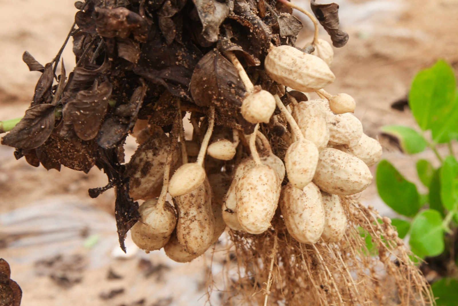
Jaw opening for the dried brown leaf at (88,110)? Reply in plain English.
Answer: It measures about 0.6 inches.
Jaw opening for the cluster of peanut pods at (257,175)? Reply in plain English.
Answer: It measures about 4.3 inches.
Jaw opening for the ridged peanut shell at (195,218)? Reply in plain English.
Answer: It measures about 0.6 inches.
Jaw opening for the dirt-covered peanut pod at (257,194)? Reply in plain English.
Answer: It measures about 0.7 inches.
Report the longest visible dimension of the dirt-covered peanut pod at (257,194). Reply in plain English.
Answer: My estimate is 1.7 inches.
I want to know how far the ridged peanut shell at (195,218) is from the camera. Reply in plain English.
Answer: Estimated at 10.6 inches.
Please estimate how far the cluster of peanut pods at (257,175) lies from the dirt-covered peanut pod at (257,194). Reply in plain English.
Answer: About 0.3 inches, straight-line.
